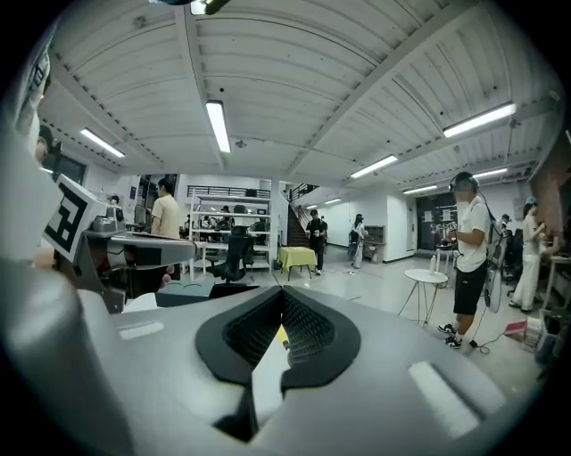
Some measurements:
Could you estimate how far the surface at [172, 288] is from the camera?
0.46 meters
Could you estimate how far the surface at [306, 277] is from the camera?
3.01 meters
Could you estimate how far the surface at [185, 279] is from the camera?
2.33 meters
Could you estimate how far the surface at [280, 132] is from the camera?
2.26 meters
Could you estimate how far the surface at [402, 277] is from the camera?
2.61 meters
